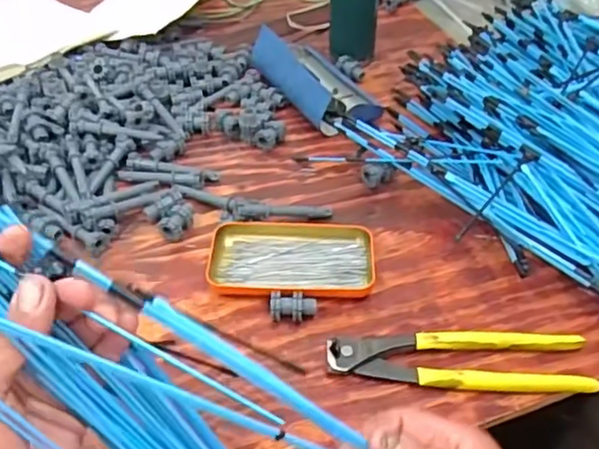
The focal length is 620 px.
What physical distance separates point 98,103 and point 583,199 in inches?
20.61

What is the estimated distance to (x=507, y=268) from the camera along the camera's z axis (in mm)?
562

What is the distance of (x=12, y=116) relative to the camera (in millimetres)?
687

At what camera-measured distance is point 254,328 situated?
51.7 centimetres

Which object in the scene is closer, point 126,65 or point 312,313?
point 312,313

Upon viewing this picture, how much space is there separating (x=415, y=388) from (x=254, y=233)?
20.3cm

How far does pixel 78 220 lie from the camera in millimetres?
583

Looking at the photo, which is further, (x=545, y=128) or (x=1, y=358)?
(x=545, y=128)

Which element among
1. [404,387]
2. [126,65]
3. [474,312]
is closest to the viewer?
[404,387]

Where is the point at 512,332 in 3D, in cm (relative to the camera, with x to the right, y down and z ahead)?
(17.0, 8.6, 49.4)

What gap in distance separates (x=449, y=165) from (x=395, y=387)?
0.929 feet

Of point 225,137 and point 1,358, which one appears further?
point 225,137

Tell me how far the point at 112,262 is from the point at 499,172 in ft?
1.265

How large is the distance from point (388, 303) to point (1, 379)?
0.333 metres

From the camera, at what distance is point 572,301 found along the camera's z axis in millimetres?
544

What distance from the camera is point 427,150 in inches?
27.23

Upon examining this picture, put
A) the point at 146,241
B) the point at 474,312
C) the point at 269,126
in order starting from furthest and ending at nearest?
the point at 269,126
the point at 146,241
the point at 474,312

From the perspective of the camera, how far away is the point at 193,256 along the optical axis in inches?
23.18

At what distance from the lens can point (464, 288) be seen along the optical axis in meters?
0.550

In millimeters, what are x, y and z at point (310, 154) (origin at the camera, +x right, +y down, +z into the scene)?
(12, -78, 693)

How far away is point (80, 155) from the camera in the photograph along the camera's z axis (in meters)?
0.650

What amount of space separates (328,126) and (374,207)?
0.118 m

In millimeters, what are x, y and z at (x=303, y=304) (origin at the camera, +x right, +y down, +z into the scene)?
(4, 66, 515)
